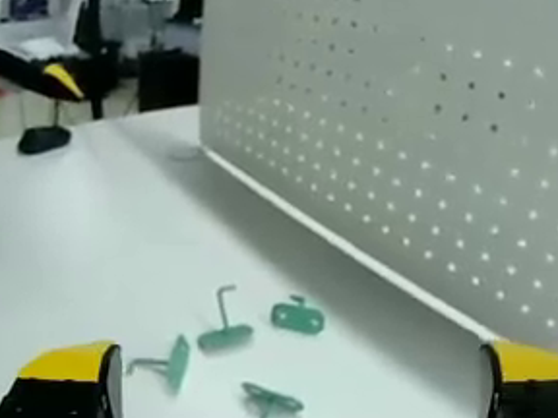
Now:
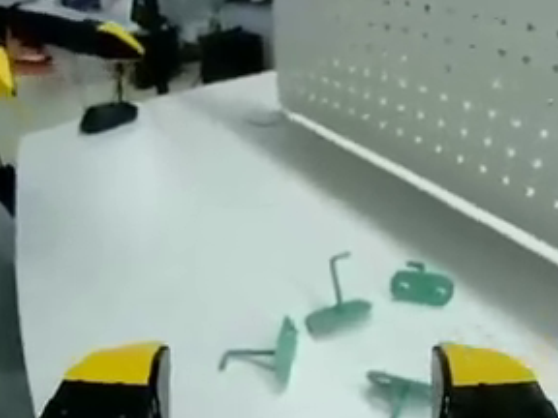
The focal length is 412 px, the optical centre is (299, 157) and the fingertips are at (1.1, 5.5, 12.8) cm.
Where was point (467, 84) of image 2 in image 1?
[375, 132]
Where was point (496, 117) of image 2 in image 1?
[406, 159]
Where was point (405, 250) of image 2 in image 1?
[290, 285]
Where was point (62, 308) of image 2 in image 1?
[1, 318]
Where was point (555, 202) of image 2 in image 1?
[457, 240]
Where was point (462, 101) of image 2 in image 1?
[373, 144]
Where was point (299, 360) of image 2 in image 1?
[189, 371]
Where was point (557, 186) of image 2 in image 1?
[459, 226]
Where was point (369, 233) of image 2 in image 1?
[260, 267]
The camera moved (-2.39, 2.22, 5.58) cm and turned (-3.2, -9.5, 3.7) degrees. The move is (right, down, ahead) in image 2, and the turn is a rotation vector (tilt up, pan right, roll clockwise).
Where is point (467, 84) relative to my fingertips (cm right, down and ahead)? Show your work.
Match in image 1: (375, 132)
Lens distortion: too large to triangulate
Depth ≈ 32.3 cm
Right of the camera ≈ 14.2 cm
Down from the camera ≈ -6.2 cm
From the fingertips = (right, down, depth) − fingertips = (14.2, -6.2, 32.3) − (1.1, 5.5, 12.8) = (13.1, -11.7, 19.5) cm
If I closed now, would that point be between the fingertips? no
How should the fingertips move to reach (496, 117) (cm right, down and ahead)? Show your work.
Match in image 1: (406, 159)
Lens distortion: too large to triangulate
Depth ≈ 30.7 cm
Right of the camera ≈ 16.1 cm
Down from the camera ≈ -3.3 cm
From the fingertips = (right, down, depth) − fingertips = (16.1, -3.3, 30.7) − (1.1, 5.5, 12.8) = (15.0, -8.8, 17.9) cm
If I closed now, would that point be between the fingertips? no
